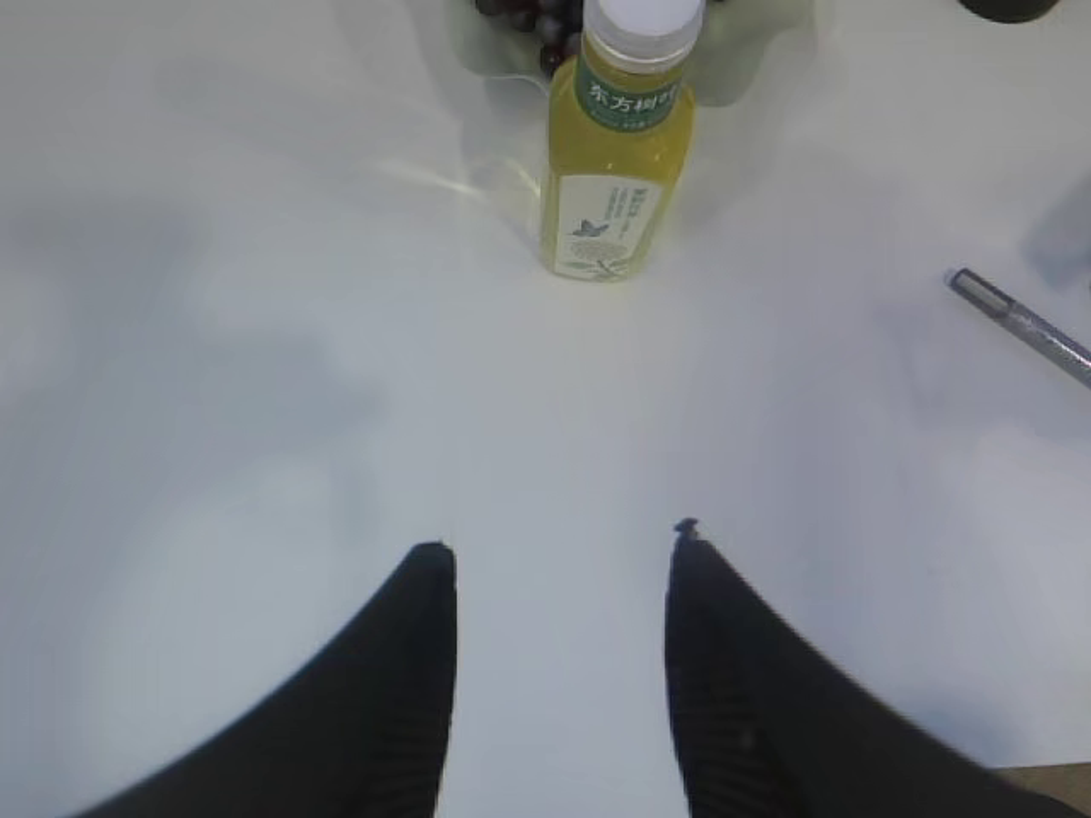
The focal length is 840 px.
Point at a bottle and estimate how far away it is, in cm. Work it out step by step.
Pixel: (623, 106)
Endpoints: (550, 132), (689, 144)
Span in the image = √((689 - 550)² + (144 - 132)²) = 140 px
Real span ≈ 5.8 cm
Distance = focal length × real span / span in the image = 840 × 5.8 / 140 = 34.8 cm
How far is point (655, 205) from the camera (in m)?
0.375
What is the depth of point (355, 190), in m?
0.480
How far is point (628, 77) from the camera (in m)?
0.299
